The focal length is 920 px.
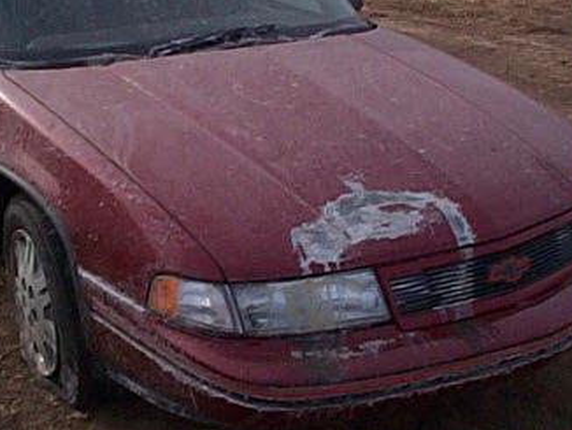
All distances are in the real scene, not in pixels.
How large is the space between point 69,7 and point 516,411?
80.1 inches

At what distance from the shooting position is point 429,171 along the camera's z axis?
2.52 metres

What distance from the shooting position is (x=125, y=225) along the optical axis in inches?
91.5

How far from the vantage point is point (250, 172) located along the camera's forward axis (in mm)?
2426

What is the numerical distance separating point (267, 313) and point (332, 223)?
28 cm

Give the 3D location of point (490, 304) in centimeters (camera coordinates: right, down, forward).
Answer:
(53, 23, 240)

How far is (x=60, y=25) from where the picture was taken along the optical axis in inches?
125

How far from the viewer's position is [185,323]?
2231 mm

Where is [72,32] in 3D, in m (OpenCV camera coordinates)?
(-0.74, -0.64, 3.17)

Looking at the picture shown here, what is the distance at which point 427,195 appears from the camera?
243 cm

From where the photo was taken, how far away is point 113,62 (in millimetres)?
3057

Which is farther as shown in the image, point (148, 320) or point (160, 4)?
point (160, 4)

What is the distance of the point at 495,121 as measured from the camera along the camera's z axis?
291cm

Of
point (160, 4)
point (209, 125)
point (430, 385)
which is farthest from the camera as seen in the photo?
point (160, 4)

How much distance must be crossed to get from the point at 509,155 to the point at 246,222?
89 cm

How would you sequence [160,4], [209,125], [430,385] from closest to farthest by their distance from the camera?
1. [430,385]
2. [209,125]
3. [160,4]

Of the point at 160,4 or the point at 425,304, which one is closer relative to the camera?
the point at 425,304

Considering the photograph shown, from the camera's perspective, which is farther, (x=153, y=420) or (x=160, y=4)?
(x=160, y=4)

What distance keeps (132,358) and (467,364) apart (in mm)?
849

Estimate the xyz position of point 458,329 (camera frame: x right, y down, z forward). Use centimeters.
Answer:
(44, 29, 234)

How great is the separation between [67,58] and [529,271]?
1638 mm

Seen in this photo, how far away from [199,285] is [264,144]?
1.75 feet

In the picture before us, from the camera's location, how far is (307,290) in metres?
2.21
